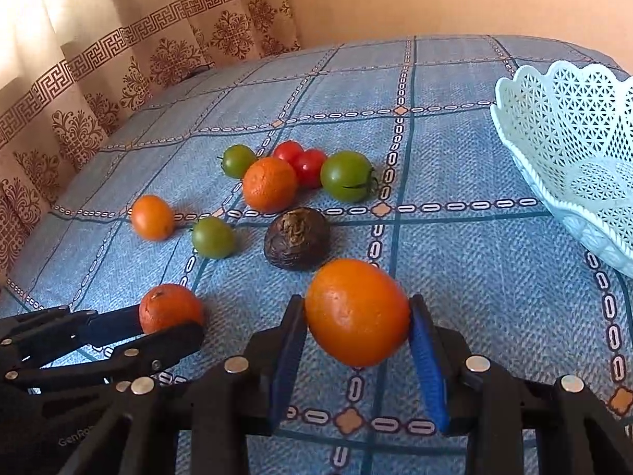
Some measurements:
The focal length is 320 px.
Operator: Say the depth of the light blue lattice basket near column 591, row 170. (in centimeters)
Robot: 17.9 centimeters, roughly.
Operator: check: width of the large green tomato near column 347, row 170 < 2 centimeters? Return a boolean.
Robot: False
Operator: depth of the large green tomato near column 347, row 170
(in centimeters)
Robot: Looks like 19.7 centimeters.
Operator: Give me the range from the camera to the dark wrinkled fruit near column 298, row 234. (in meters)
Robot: Roughly 0.174 meters.
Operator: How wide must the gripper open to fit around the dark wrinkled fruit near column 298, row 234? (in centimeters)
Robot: 3.8 centimeters, roughly.
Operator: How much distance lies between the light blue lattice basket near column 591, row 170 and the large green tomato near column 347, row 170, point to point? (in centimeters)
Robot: 17.2 centimeters
